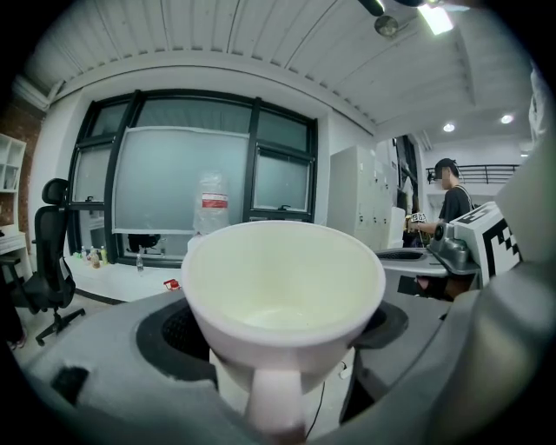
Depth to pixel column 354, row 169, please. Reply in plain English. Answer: Seen from the camera, pixel column 354, row 169 lies at a depth of 1.16 metres.
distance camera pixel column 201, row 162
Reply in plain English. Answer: From the viewpoint of this photo, pixel column 201, row 162 is 1.23 metres away.
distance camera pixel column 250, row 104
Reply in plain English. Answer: The camera is separated from pixel column 250, row 104 by 1.35 metres.
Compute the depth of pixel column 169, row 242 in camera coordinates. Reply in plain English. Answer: In this image, the depth of pixel column 169, row 242 is roughly 1.22 metres.
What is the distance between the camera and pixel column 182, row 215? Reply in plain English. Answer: Pixel column 182, row 215 has a depth from the camera of 1.21 metres.
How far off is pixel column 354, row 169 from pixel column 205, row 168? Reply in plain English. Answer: As the crow flies, pixel column 205, row 168 to pixel column 354, row 169 is 1.56 metres.
